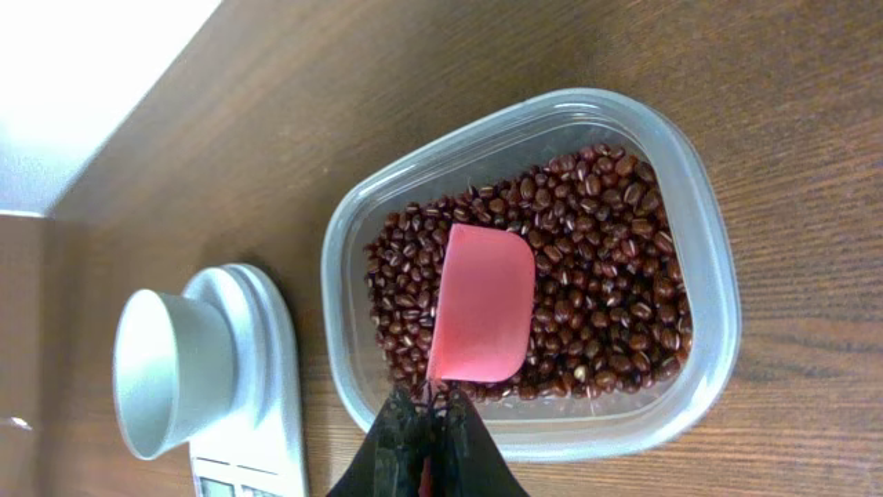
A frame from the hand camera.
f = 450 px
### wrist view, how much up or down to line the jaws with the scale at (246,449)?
Down: 21.4 cm.

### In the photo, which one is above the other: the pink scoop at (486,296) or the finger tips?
The pink scoop at (486,296).

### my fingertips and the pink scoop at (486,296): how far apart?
2.9 cm.

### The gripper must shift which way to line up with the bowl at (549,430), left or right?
Right.

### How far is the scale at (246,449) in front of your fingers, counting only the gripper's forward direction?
17.6 cm.

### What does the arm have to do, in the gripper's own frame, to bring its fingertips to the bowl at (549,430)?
Right: 3.6 cm, then down: 4.3 cm, then forward: 3.6 cm.

